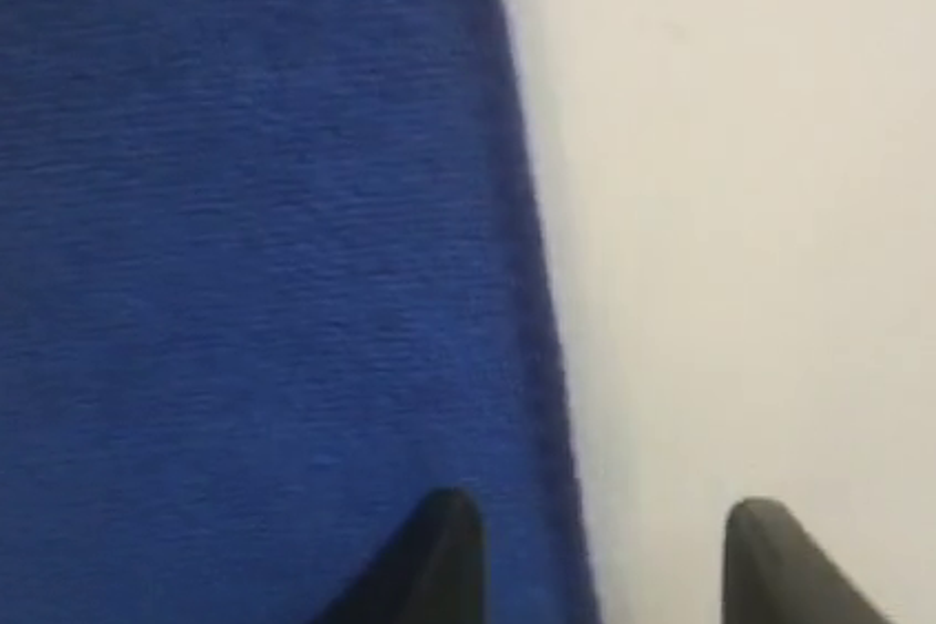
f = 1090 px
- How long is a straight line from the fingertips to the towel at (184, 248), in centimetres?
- Roughly 6.1 cm
